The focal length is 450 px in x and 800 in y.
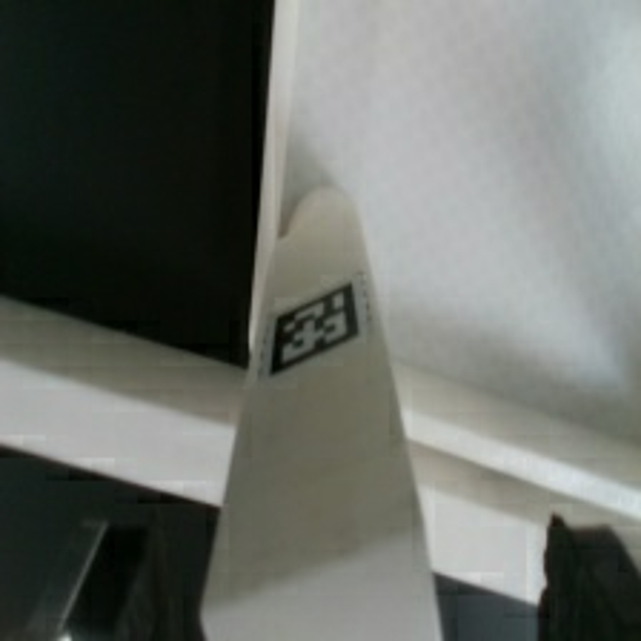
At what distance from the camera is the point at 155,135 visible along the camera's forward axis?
6.78 inches

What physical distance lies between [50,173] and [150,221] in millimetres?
39

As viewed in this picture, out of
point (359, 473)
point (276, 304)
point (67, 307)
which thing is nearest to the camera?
point (359, 473)

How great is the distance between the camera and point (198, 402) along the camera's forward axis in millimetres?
171

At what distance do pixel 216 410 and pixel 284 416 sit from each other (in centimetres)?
9.5

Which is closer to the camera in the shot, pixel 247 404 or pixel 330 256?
pixel 247 404

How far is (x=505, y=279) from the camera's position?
183mm

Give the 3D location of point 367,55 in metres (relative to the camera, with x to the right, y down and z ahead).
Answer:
(0.016, -0.054, 0.166)

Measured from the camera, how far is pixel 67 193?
177 mm

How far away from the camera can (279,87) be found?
16.6cm

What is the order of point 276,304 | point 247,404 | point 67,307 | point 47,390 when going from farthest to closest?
point 67,307, point 47,390, point 276,304, point 247,404

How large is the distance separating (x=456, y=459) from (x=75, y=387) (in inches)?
5.66

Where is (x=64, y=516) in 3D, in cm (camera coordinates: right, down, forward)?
(-11.8, 5.1, 20.5)

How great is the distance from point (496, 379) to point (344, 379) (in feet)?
0.418

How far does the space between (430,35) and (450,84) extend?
1.3 centimetres

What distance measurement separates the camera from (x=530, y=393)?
19.2 cm

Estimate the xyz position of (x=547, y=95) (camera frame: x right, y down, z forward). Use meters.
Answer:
(0.083, -0.046, 0.169)

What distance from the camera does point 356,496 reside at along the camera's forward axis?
0.063 metres

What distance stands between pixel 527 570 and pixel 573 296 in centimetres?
6.5

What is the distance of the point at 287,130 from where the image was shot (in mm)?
169

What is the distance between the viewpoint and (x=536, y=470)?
0.182m

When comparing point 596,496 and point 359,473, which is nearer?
point 359,473

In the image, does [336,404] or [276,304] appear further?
[276,304]
